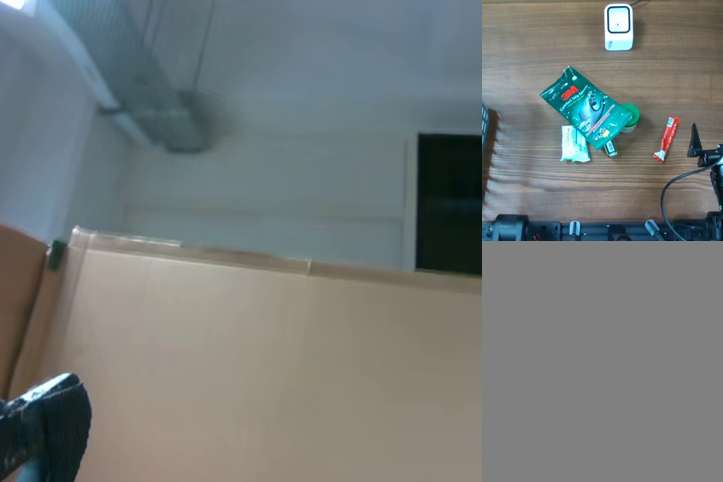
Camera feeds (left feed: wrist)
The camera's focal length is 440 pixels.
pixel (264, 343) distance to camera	85.3 cm
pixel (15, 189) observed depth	235.6 cm
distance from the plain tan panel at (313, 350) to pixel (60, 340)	50.5 cm
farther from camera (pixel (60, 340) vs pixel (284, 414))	Pixel (60, 340)
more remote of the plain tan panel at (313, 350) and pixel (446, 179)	Pixel (446, 179)
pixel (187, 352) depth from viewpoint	87.8 cm
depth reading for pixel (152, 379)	87.7 cm
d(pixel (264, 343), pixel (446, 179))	155.8 cm
